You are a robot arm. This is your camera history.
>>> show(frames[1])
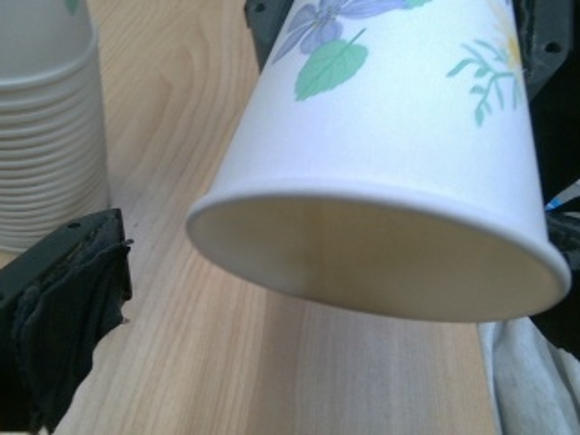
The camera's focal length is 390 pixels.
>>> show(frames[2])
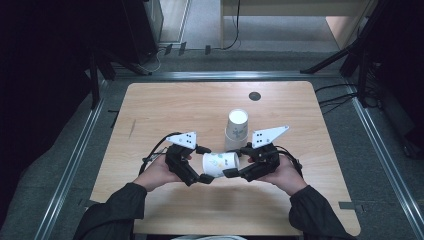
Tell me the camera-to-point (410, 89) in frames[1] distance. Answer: 6.3 cm
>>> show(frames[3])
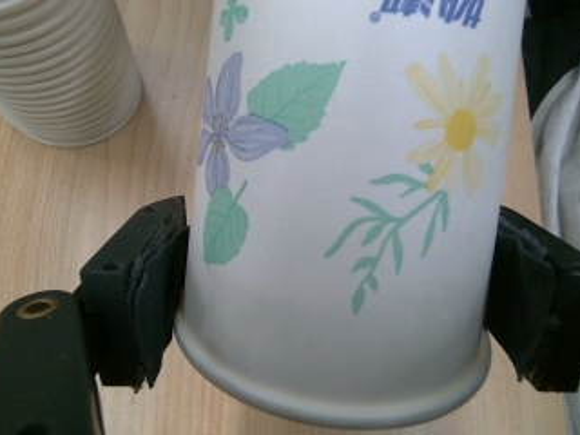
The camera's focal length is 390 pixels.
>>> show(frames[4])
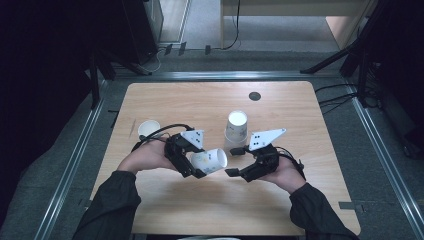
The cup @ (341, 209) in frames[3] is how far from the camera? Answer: 6.3 cm
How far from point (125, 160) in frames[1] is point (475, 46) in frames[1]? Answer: 22.7 cm
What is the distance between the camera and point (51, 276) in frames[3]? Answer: 18.7 cm
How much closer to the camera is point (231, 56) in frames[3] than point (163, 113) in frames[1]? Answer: 21.9 cm
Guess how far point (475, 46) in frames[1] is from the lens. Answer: 7.0 cm
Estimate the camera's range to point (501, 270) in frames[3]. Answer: 8.5 cm
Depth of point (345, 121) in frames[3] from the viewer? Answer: 6.1 cm
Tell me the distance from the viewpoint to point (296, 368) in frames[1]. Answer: 20.3 cm
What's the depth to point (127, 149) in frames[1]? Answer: 25.6 cm
